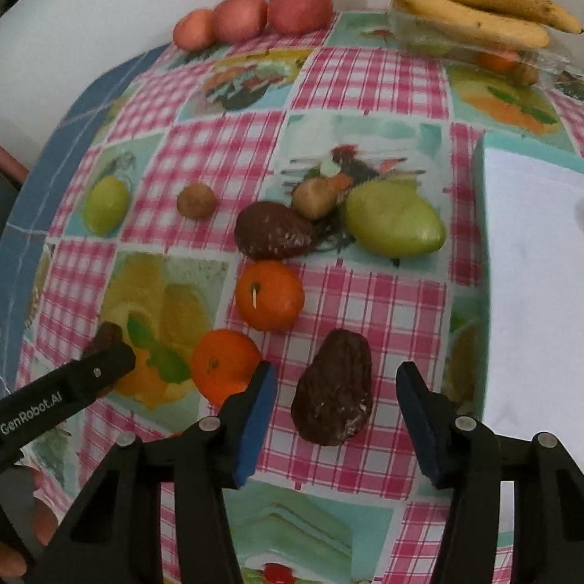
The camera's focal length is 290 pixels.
**The green fruit at pixel x=388, y=220 — how wide is it in reality? [centimeters]**
4.5 cm.

**Find the distance between the green fruit at pixel x=388, y=220 and the camera. [centimeters]**
12.5 cm.

